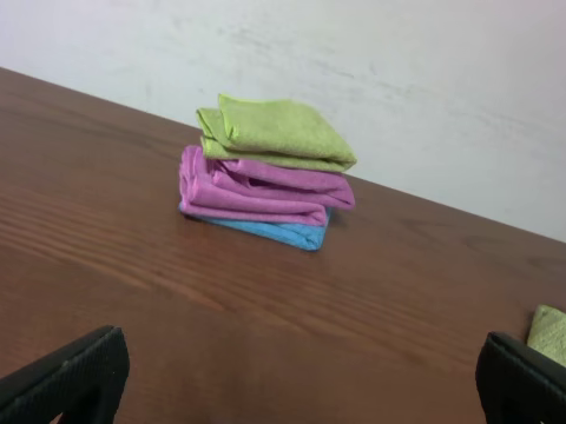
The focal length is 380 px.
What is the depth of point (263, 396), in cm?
25.8
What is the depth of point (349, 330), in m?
0.333
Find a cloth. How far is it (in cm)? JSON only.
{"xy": [275, 131], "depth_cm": 39.0}
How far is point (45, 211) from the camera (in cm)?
34.5
